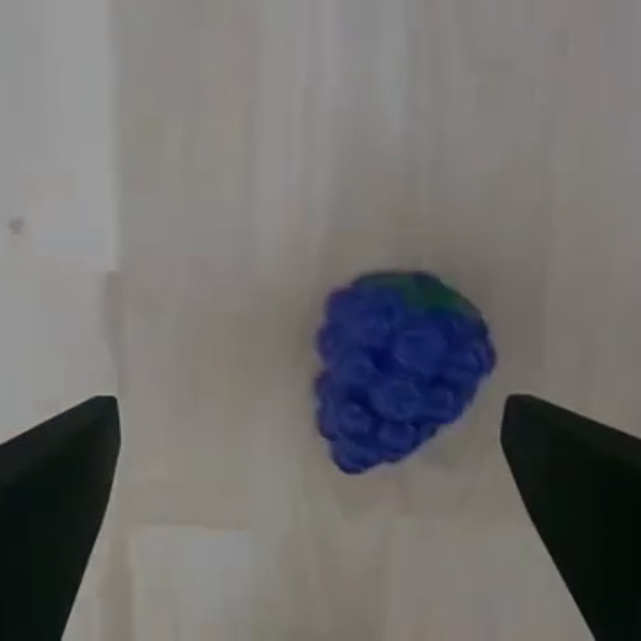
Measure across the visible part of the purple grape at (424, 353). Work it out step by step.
Physical span ≈ 5.4 cm
Opposite edges: (315, 388), (489, 334)
Span in the image = √((489 - 315)² + (388 - 334)²) = 182 px
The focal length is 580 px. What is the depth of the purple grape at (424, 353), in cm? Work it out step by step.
Depth = focal length · physical span / span in the image = 580 · 5.4 / 182 = 17.2 cm
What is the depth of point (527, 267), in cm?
19.6
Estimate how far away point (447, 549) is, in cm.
21.1
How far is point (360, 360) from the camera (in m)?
0.162
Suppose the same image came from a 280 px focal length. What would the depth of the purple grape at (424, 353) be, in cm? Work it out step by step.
Depth = focal length · physical span / span in the image = 280 · 5.4 / 182 = 8.3 cm
